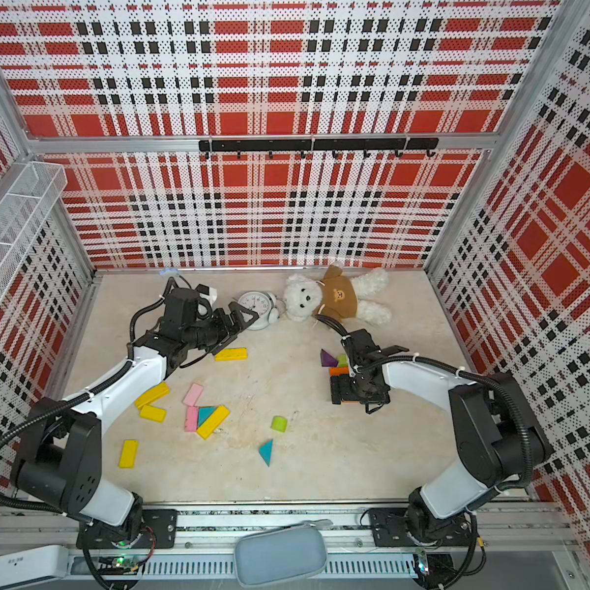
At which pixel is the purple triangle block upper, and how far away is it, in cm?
(326, 361), 98.2 cm
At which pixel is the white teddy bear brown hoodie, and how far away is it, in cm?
(339, 295), 106.3 cm
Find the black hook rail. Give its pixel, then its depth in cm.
(399, 145), 89.3 cm
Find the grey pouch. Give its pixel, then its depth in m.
(267, 556), 0.692 m
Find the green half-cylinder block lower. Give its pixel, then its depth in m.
(280, 424), 0.889 m
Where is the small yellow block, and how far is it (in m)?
(152, 414), 0.907 m
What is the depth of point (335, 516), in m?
0.781
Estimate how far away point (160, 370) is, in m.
0.605
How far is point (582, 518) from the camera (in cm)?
72.0
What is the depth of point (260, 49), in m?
0.769
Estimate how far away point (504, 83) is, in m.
0.828
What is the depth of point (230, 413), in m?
0.912
